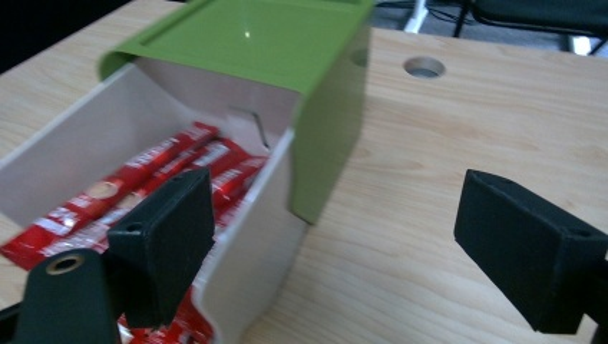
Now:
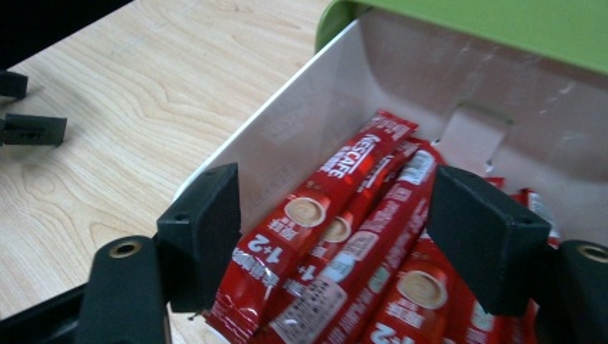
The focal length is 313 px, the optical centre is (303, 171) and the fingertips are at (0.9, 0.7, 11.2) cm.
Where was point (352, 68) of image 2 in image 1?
[146, 94]
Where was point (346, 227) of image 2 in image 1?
[137, 197]
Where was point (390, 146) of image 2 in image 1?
[189, 144]
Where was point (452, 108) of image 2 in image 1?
[226, 111]
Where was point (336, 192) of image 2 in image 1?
[130, 176]
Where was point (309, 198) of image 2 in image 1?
[106, 182]
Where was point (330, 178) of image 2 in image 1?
[129, 168]
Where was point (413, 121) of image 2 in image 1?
[214, 125]
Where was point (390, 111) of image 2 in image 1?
[201, 121]
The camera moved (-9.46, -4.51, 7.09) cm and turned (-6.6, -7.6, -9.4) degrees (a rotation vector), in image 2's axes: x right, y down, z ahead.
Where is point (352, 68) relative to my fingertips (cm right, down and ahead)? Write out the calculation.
In image 1: (146, 94)
Lens distortion: small
Corrected for the turn = (146, 94) rotated by (6.6, 7.6, 9.4) degrees = (207, 39)
Shift in x = 207 - 352 = -145 px
Pixels from centre = 207 - 303 = -96 px
Depth = (focal length · move right - pixels from centre · move ahead) / shift = (313 · (-9.46) - (-96) · 7.09) / (-145) = (-2960.98 - (-680.64)) / (-145) = -2280.34 / (-145) = 15.7 cm
Right of the camera = (x - centre x) · depth / focal length = (352 - 303) · 15.7 / 313 = 2.5 cm
Down from the camera = (y - centre y) · depth / focal length = (68 - 171) · 15.7 / 313 = -5.2 cm
Offset = (right, down, depth) - fingertips = (2.5, -5.2, 15.7) - (0.9, 0.7, 11.2) = (1.6, -5.9, 4.5) cm
Between the fingers? no
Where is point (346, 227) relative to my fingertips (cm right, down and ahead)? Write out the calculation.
In image 1: (137, 197)
Lens distortion: small
Corrected for the turn = (137, 197) rotated by (6.6, 7.6, 9.4) degrees = (188, 138)
Shift in x = 188 - 346 = -158 px
Pixels from centre = 188 - 303 = -115 px
Depth = (focal length · move right - pixels from centre · move ahead) / shift = (313 · (-9.46) - (-115) · 7.09) / (-158) = (-2960.98 - (-815.35)) / (-158) = -2145.63 / (-158) = 13.6 cm
Right of the camera = (x - centre x) · depth / focal length = (346 - 303) · 13.6 / 313 = 1.9 cm
Down from the camera = (y - centre y) · depth / focal length = (227 - 171) · 13.6 / 313 = 2.4 cm
Offset = (right, down, depth) - fingertips = (1.9, 2.4, 13.6) - (0.9, 0.7, 11.2) = (1.0, 1.7, 2.4) cm
Between the fingers? no
